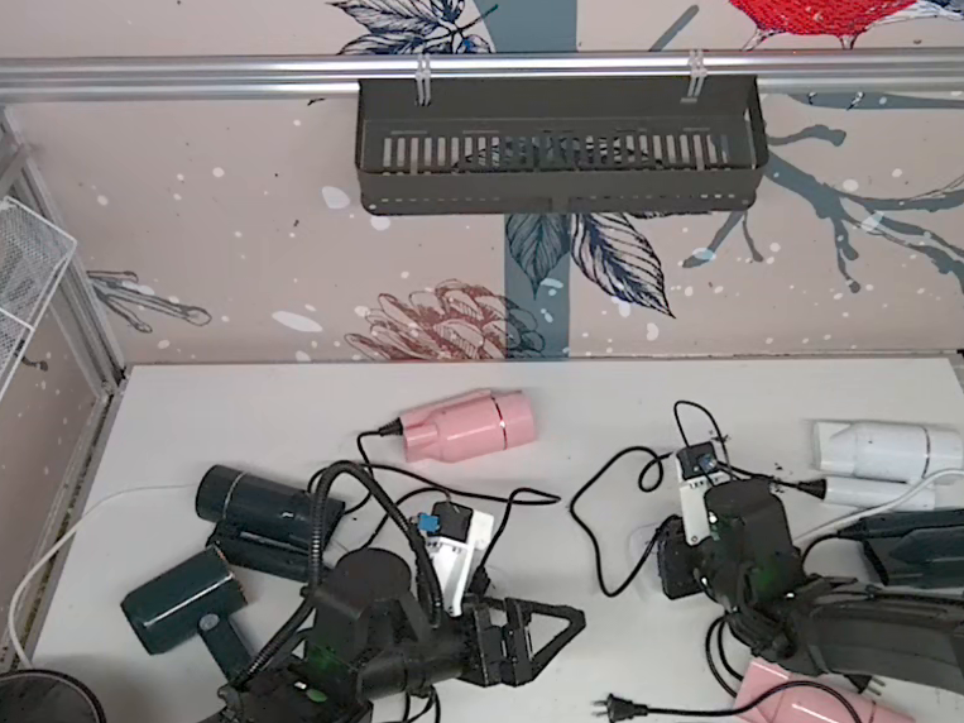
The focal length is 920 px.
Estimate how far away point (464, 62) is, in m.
0.965
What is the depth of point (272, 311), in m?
1.223
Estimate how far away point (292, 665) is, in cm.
69.2
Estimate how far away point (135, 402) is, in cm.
121.4
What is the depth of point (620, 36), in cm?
94.9
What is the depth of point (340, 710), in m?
0.653
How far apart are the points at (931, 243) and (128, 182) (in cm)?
97.1
